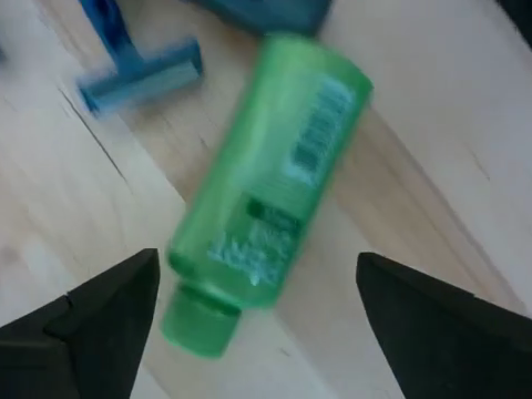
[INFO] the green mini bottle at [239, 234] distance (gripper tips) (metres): 0.016
